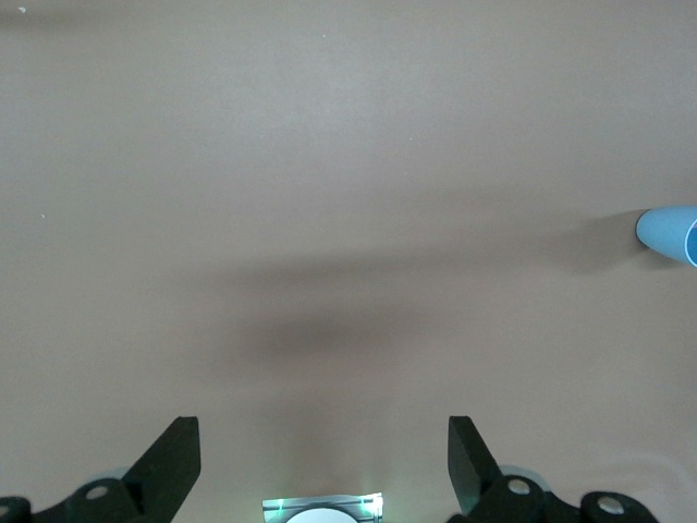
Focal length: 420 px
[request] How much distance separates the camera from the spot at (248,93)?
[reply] roughly 0.526 meters
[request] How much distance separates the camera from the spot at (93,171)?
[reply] roughly 0.542 meters
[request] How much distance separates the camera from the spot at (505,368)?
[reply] roughly 0.650 meters
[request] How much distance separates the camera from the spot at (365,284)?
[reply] roughly 0.602 meters
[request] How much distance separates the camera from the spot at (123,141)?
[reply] roughly 0.534 meters
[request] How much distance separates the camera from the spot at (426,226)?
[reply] roughly 0.583 meters
